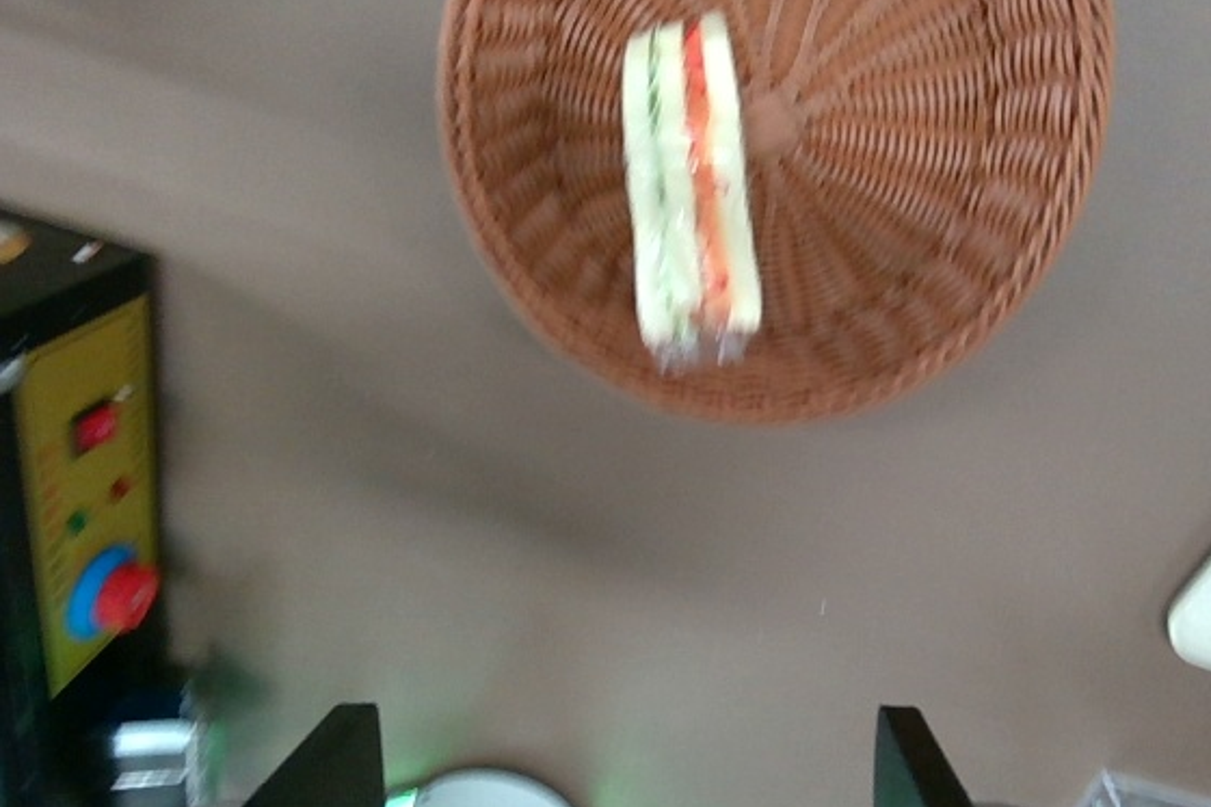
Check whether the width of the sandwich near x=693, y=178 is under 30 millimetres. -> No.
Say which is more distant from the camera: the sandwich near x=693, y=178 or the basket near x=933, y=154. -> The basket.
